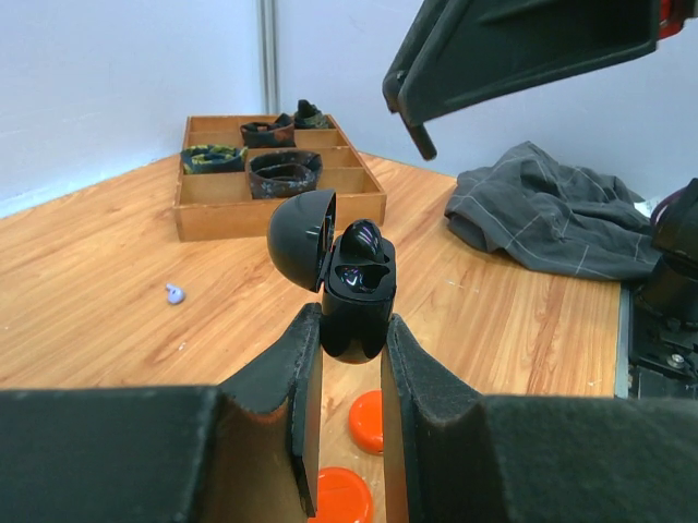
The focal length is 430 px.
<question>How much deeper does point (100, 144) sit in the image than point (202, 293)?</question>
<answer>by 20.6 cm</answer>
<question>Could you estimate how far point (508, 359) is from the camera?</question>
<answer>The depth is 39.6 cm.</answer>
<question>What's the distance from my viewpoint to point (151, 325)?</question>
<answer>Estimated at 40.1 cm.</answer>
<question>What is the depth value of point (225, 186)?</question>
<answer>About 57.9 cm from the camera.</answer>
